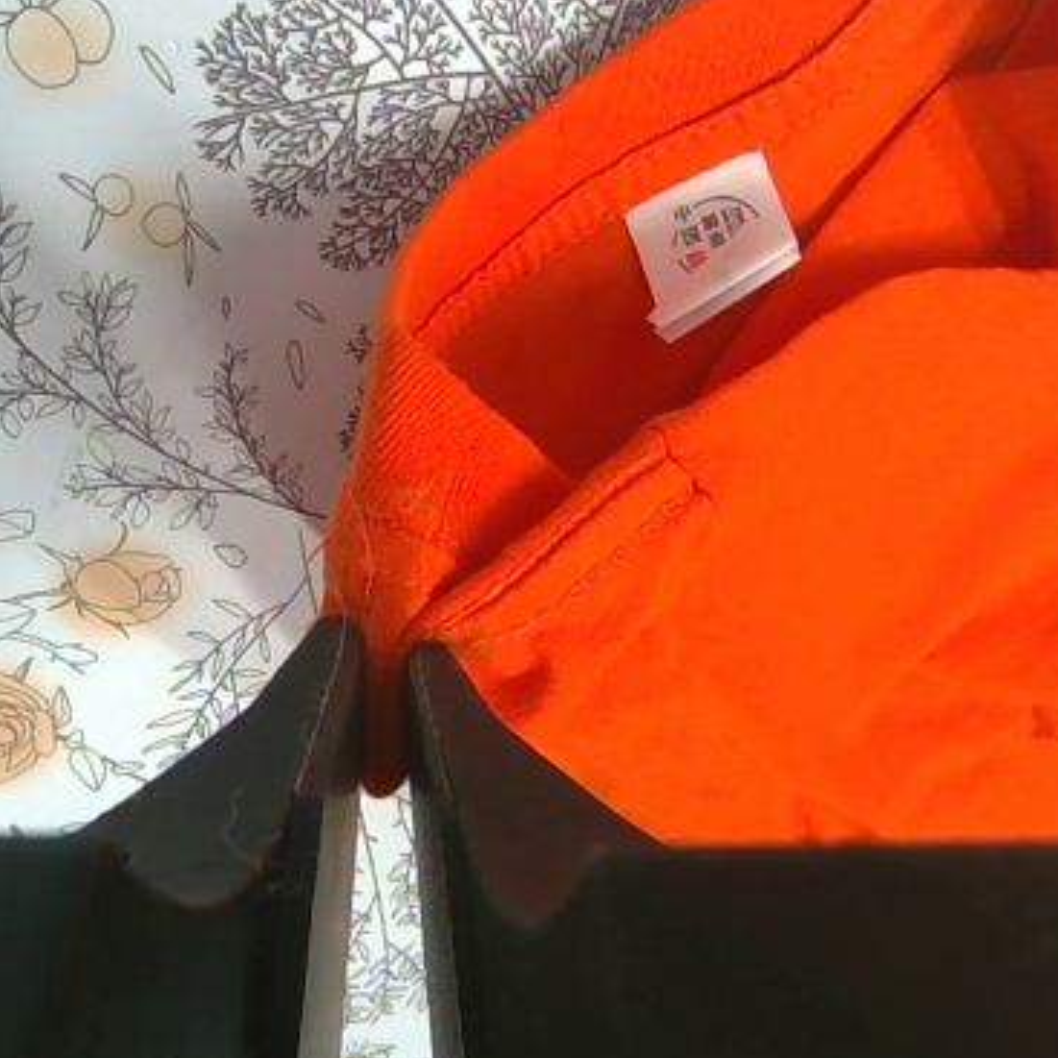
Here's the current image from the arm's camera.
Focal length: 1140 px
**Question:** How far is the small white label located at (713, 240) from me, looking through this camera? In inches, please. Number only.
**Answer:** 8

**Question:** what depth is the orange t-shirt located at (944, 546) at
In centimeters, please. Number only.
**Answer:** 25

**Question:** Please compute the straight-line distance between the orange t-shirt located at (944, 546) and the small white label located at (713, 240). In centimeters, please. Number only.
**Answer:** 11

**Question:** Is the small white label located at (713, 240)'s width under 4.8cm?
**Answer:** Yep

